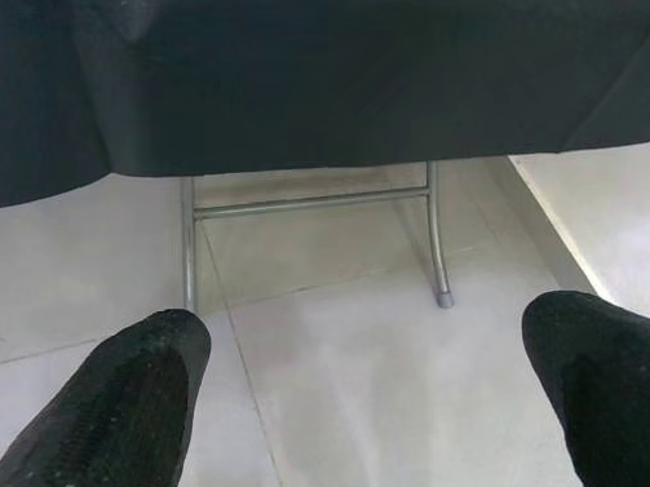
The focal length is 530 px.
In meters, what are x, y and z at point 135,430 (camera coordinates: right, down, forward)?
(-0.024, 0.024, 0.067)

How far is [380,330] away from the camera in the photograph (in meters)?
0.861

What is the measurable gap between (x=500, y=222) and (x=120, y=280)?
682 mm

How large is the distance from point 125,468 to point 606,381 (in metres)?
0.065

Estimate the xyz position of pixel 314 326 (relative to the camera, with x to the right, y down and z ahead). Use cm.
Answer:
(-1.7, 13.3, 84.8)

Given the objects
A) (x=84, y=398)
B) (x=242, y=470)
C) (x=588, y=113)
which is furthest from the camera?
(x=242, y=470)

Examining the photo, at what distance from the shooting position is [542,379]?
93 millimetres

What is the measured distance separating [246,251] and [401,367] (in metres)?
0.321

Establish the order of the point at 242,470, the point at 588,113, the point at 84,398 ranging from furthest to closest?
the point at 242,470 > the point at 588,113 > the point at 84,398

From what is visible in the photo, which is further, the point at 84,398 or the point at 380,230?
the point at 380,230

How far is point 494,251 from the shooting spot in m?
0.978

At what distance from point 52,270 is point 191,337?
841 mm

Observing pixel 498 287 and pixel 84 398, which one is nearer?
pixel 84 398

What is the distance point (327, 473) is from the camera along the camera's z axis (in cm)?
73.6

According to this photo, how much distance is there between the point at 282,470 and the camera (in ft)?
2.393

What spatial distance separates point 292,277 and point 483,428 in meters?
0.387

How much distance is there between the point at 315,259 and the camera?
2.990ft

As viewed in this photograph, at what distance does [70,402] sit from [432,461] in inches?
30.86

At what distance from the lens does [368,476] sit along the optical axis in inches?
29.24

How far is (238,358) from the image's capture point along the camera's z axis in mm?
801

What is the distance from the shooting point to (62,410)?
0.064 m

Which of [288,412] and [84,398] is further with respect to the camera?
[288,412]

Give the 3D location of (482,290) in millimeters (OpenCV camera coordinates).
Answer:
(279, 82, 931)
